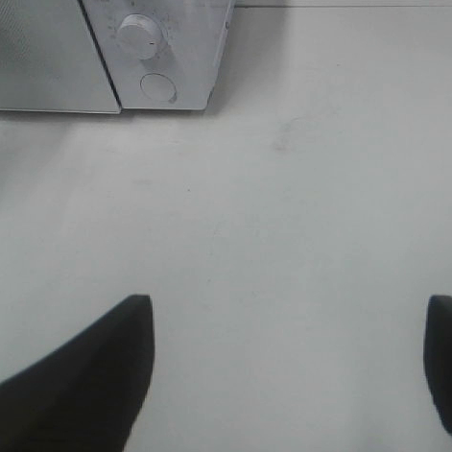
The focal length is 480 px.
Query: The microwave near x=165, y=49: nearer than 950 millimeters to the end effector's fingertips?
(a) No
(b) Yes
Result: (b) Yes
